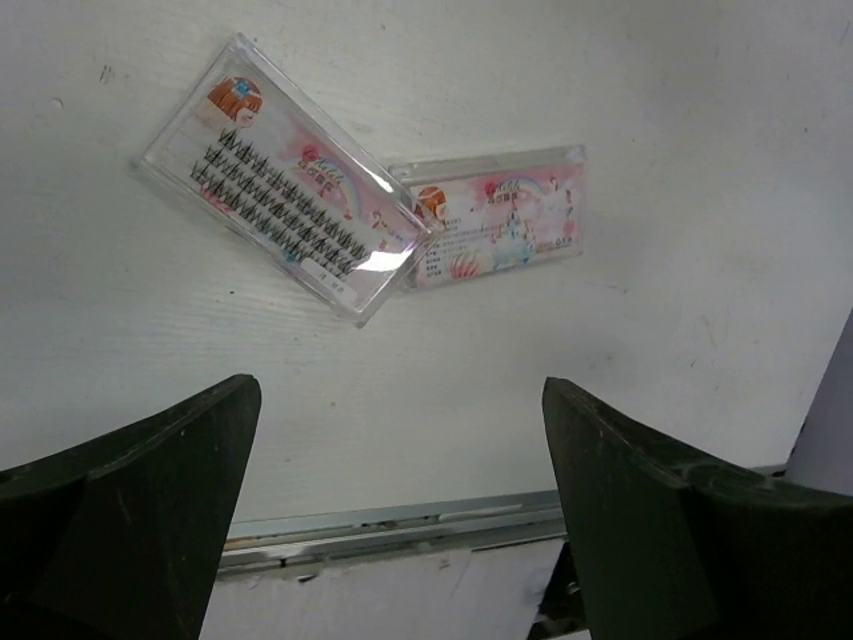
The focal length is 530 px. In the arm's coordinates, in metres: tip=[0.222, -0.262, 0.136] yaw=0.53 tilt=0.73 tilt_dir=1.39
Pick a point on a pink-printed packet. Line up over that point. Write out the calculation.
Pink-printed packet: pixel (508, 210)
Going straight down, the gripper lands at: (280, 284)
Gap right in the image ≈ 0.118 m
Gap up in the image ≈ 0.028 m
Image right, in the arm's axes = (cos(yaw), sin(yaw)) = (cos(0.53), sin(0.53)) = (0.863, 0.506)
Image up, in the arm's axes = (-sin(yaw), cos(yaw)) = (-0.506, 0.863)
Move = gap right × image right + gap up × image up = 0.118 × (0.863, 0.506) + 0.028 × (-0.506, 0.863) = (0.088, 0.084) m
Target = tip + move = (0.222, -0.262) + (0.088, 0.084) = (0.310, -0.178) m
Length of the move = √(0.088² + 0.084²) = 0.122 m
Already lined up (within 0.02 m)? 0.122 ≥ 0.02, so no
